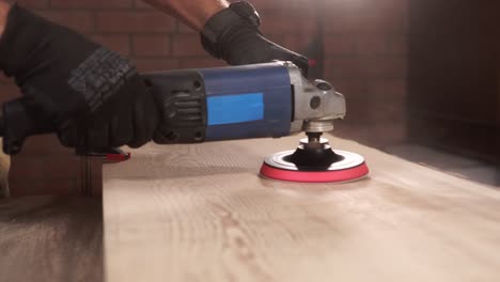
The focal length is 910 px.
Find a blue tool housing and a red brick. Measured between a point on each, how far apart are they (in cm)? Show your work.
Blue tool housing: pixel (248, 102), depth ≈ 109.8 cm
Red brick: pixel (134, 21), depth ≈ 209.8 cm
Offset across the image ≈ 34.8 cm
Depth offset = 209.8 - 109.8 = 100.0 cm
Distance = √(offset across the image² + depth offset²) = √(34.8² + 100.0²) = 105.9 cm
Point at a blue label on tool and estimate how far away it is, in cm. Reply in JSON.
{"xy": [235, 108], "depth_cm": 109.3}
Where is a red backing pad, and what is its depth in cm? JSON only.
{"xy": [315, 174], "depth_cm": 112.5}
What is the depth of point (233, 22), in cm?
132.9
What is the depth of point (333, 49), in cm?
223.9
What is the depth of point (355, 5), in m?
2.242
